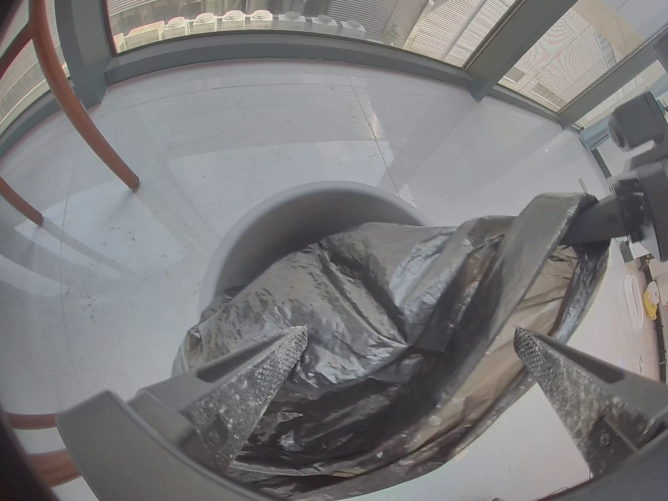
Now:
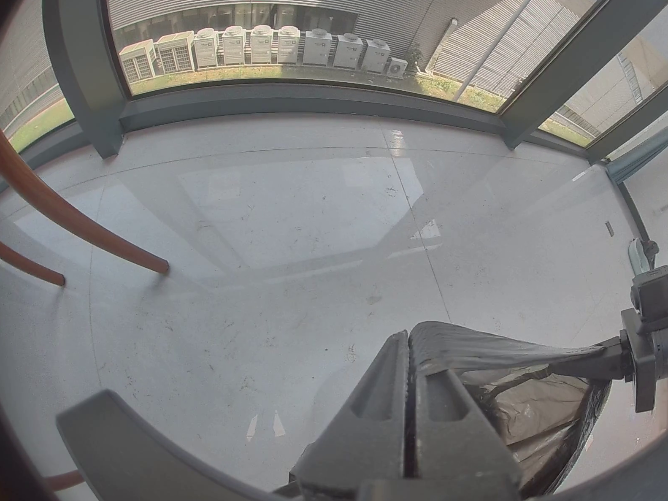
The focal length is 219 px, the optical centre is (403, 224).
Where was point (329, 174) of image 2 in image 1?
[294, 103]
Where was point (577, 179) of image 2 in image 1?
[548, 138]
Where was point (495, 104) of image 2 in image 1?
[461, 60]
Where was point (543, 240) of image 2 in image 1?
[512, 180]
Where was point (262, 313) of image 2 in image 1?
[221, 217]
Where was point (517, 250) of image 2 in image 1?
[484, 182]
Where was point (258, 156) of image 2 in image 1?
[229, 91]
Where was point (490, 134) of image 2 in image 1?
[456, 86]
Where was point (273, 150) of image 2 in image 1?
[243, 86]
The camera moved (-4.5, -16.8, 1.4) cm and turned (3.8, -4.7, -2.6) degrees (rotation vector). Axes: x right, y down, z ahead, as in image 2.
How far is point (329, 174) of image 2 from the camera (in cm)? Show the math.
Match in image 1: (294, 103)
Lens distortion: too large to triangulate
Estimated depth ≈ 51.7 cm
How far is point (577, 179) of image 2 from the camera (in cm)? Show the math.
Match in image 1: (548, 138)
Lens distortion: too large to triangulate
Estimated depth ≈ 126.4 cm
